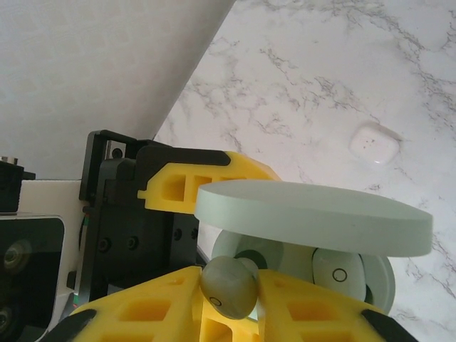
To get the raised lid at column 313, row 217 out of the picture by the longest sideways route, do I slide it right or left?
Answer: left
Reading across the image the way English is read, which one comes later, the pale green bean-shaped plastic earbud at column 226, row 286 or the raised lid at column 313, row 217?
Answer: the raised lid
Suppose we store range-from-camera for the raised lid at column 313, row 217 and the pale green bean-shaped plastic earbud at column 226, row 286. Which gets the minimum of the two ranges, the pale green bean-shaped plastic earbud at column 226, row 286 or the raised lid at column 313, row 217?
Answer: the raised lid
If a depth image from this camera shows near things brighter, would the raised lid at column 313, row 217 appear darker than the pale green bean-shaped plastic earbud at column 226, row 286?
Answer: no
